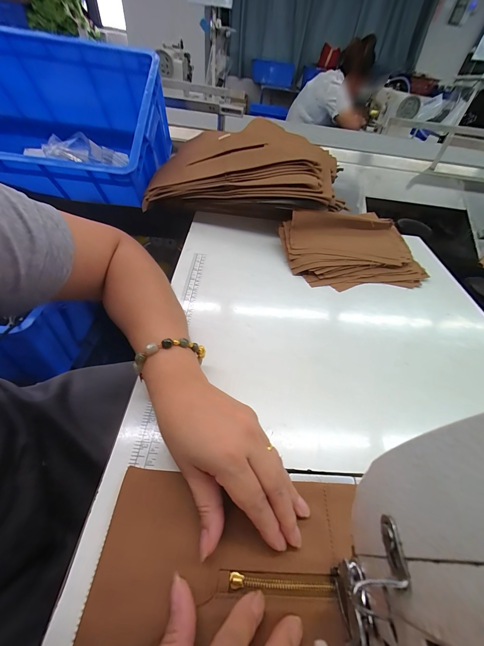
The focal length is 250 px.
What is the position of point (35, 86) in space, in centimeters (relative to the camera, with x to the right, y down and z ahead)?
(-51.3, -58.8, 63.9)

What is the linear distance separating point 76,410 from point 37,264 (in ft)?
0.80

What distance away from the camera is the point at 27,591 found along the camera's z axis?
0.28m

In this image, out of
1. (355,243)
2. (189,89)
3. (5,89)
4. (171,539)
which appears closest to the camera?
(171,539)

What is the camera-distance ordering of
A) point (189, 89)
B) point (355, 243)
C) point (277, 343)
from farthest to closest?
point (189, 89), point (277, 343), point (355, 243)

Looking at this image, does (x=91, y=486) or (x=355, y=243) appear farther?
(x=355, y=243)

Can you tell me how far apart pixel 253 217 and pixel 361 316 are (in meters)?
0.33

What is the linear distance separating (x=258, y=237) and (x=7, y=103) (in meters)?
0.79

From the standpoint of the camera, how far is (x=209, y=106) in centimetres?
72.8

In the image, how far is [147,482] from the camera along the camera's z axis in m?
0.21

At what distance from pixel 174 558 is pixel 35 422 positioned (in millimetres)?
293

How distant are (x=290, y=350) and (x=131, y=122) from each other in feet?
2.50

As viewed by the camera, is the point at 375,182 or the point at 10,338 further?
the point at 375,182

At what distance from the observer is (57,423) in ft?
1.12

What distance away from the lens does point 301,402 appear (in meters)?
0.55

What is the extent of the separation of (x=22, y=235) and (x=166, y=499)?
10.05 inches

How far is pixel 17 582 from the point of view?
0.926 ft

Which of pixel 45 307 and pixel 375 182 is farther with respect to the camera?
pixel 375 182

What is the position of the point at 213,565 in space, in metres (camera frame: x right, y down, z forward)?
(-0.021, 0.181, 0.177)

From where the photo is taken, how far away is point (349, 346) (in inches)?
18.67

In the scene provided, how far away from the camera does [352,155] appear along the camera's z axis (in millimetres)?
833

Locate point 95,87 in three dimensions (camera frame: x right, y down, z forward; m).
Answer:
(-0.364, -0.587, 0.640)
